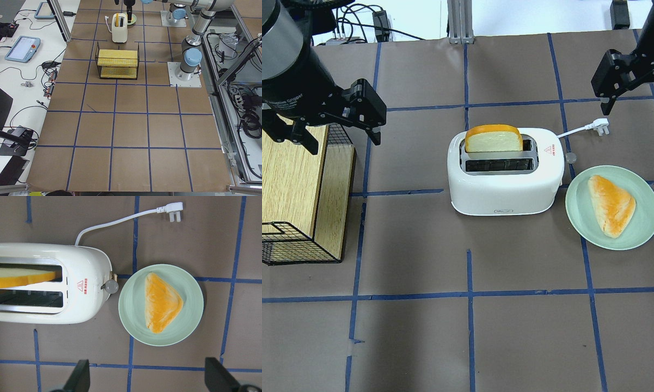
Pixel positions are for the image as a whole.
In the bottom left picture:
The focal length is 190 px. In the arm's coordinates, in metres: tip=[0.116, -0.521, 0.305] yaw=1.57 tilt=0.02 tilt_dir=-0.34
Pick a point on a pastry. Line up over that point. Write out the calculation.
Pastry: at (163, 303)
Spot straight below the gripper: (137, 301)
Offset right in the image ≈ 0.055 m
Offset up in the image ≈ 0.003 m
Image right, in the arm's axes = (cos(yaw), sin(yaw)) = (cos(1.57), sin(1.57)) = (0.001, 1.000)
Image up, in the arm's axes = (-sin(yaw), cos(yaw)) = (-1.000, 0.001)
Move = offset right × image right + offset up × image up = 0.055 × (0.001, 1.000) + 0.003 × (-1.000, 0.001) = (-0.003, 0.055) m
Goal = tip + move = (0.116, -0.521) + (-0.003, 0.055) = (0.113, -0.466) m
Distance to move = √((-0.003)² + 0.055²) = 0.055 m
Already lined up (within 0.02 m)? 0.055 ≥ 0.02, so no
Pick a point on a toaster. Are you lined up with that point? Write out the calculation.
Toaster: at (53, 283)
Spot straight below the gripper: (137, 301)
Offset right in the image ≈ -0.134 m
Offset up in the image ≈ 0.059 m
Image right, in the arm's axes = (cos(yaw), sin(yaw)) = (cos(1.57), sin(1.57)) = (0.001, 1.000)
Image up, in the arm's axes = (-sin(yaw), cos(yaw)) = (-1.000, 0.001)
Move = offset right × image right + offset up × image up = -0.134 × (0.001, 1.000) + 0.059 × (-1.000, 0.001) = (-0.059, -0.134) m
Goal = tip + move = (0.116, -0.521) + (-0.059, -0.134) = (0.057, -0.655) m
Distance to move = √((-0.059)² + (-0.134)²) = 0.146 m
Lined up (within 0.02 m)? 0.146 ≥ 0.02, so no
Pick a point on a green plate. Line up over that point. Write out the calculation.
Green plate: at (131, 319)
Spot straight below the gripper: (137, 301)
Offset right in the image ≈ -0.017 m
Offset up in the image ≈ -0.043 m
Image right, in the arm's axes = (cos(yaw), sin(yaw)) = (cos(1.57), sin(1.57)) = (0.001, 1.000)
Image up, in the arm's axes = (-sin(yaw), cos(yaw)) = (-1.000, 0.001)
Move = offset right × image right + offset up × image up = -0.017 × (0.001, 1.000) + (-0.043) × (-1.000, 0.001) = (0.043, -0.017) m
Goal = tip + move = (0.116, -0.521) + (0.043, -0.017) = (0.159, -0.538) m
Distance to move = √(0.043² + (-0.017)²) = 0.046 m
Already lined up (within 0.02 m)? 0.046 ≥ 0.02, so no
